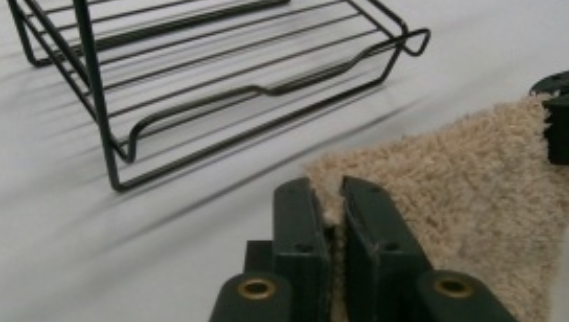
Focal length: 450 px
Q: i need the depth for the towel located at (473, 191)
A: The depth is 4.9 in.
Q: Quick one: depth of the surface at (390, 116)?
A: Roughly 11.7 in from the viewpoint.
Q: is the rack located at (233, 55) closer than 30 in to the camera
A: Yes
Q: Calculate the distance from the surface at (390, 116) to the rack located at (233, 55).
A: Roughly 4.4 in.
Q: Need depth of the surface at (503, 220) from the camera.
A: I'd say 5.3 in.
Q: How long would a straight line from the surface at (379, 132) to the towel located at (473, 191) be?
A: Looks like 6.4 in.
